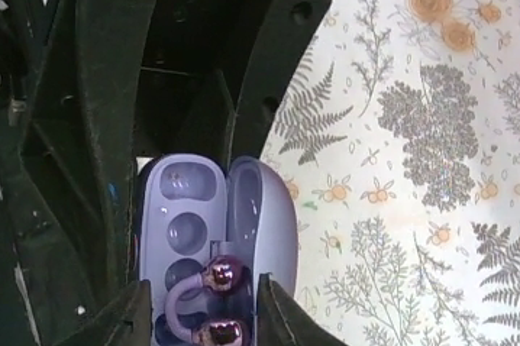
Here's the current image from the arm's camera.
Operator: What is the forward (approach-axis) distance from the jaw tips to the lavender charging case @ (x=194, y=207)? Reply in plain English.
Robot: The lavender charging case @ (x=194, y=207) is 35 millimetres ahead.
